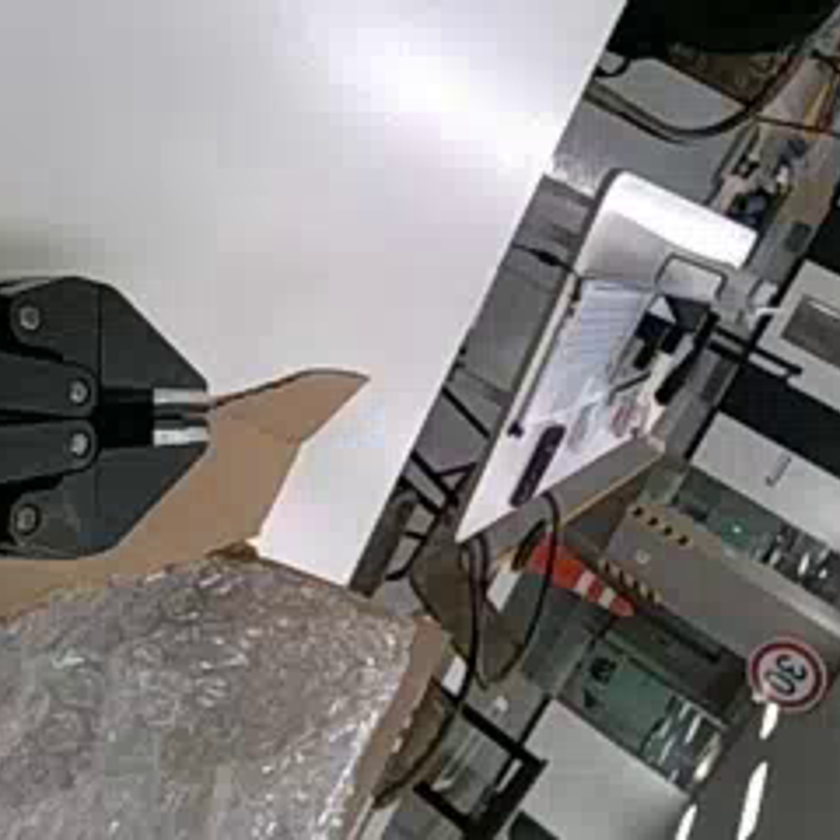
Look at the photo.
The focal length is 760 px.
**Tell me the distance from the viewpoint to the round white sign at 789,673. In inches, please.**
182.8 in

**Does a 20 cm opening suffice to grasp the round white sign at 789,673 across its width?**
no

